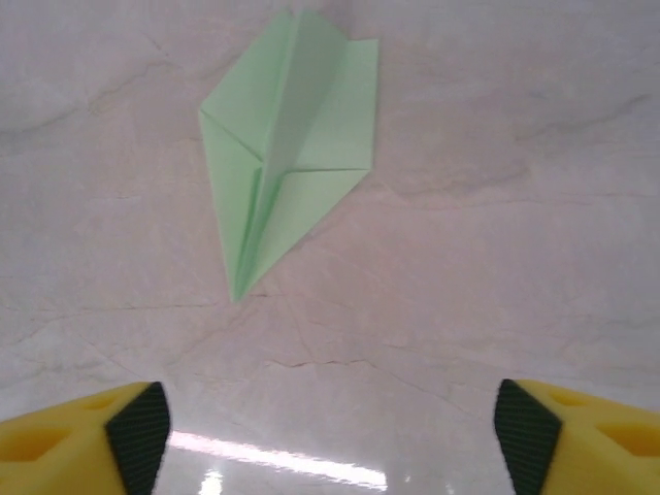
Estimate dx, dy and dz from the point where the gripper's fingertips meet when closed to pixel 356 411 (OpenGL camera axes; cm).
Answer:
(2.0, -7.7, -18.5)

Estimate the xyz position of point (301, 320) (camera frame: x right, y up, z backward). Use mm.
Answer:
(-16, -50, -282)

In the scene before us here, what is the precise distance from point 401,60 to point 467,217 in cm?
12.1

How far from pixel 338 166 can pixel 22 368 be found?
27.2 cm

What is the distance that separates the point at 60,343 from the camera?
291 mm

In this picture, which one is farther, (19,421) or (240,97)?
(240,97)

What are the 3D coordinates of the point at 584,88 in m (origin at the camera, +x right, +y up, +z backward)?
(0.180, 0.112, -0.279)

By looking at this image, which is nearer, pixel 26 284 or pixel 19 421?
pixel 19 421

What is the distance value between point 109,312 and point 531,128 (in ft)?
1.069

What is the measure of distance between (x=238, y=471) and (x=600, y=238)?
0.297 m

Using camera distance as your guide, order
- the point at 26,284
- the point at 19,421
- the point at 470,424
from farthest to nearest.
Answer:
the point at 26,284, the point at 470,424, the point at 19,421

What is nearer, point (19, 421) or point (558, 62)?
point (19, 421)

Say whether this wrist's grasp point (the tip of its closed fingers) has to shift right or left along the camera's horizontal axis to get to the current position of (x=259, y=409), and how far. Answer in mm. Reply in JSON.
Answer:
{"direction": "left", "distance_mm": 47}

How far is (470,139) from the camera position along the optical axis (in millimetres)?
281

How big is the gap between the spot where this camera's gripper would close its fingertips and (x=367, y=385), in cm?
19.6

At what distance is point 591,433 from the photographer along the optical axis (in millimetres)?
65

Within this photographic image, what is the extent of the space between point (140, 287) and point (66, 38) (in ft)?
0.641

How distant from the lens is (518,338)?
27.4cm

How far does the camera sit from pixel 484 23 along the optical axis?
0.284 meters

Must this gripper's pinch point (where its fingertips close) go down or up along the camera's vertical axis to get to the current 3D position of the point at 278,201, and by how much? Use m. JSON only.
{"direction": "up", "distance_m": 0.069}

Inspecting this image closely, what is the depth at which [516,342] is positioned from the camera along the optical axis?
0.274 metres

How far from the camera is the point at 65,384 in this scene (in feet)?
0.949

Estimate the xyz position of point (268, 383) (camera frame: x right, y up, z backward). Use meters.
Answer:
(-0.039, -0.093, -0.282)

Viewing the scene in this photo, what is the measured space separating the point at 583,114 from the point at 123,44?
1.098 ft

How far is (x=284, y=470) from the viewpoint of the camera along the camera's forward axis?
0.914 feet

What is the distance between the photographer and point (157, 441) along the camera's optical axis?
0.089 meters

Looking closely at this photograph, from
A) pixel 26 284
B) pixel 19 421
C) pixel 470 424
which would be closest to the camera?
pixel 19 421
